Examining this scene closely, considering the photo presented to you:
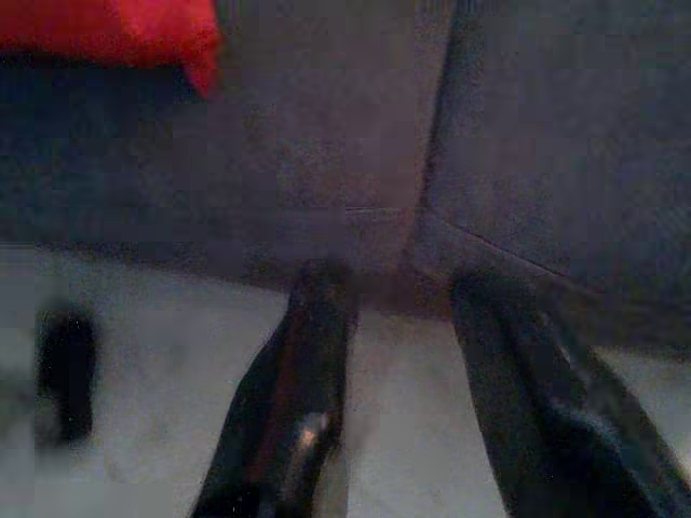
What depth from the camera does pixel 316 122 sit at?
27.2cm

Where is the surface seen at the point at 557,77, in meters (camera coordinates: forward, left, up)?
(0.265, -0.128, 0.107)

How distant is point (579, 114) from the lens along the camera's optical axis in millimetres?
264

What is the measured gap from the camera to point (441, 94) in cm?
27.9

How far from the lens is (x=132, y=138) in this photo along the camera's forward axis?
265 millimetres

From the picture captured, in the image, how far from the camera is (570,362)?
0.205ft

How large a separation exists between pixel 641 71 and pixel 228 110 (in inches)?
9.71

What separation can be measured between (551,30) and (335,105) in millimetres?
138

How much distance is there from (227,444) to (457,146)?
26.0 cm

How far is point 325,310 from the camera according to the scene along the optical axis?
7.5cm

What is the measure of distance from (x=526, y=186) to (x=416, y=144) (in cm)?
7.3

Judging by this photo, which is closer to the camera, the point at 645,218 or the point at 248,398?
the point at 248,398

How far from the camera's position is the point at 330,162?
0.921ft

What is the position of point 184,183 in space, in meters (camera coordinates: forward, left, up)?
(0.274, 0.102, 0.044)

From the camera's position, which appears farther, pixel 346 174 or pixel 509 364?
pixel 346 174

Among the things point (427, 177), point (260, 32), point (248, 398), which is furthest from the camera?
point (427, 177)

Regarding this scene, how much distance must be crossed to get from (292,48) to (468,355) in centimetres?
22.8

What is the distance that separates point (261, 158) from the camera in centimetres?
27.5

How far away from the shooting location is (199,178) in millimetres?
274

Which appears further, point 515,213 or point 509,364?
point 515,213

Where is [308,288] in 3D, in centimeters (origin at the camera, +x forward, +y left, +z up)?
(8.2, 0.7, -0.7)

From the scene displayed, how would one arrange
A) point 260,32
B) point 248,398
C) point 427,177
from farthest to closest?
point 427,177 > point 260,32 > point 248,398
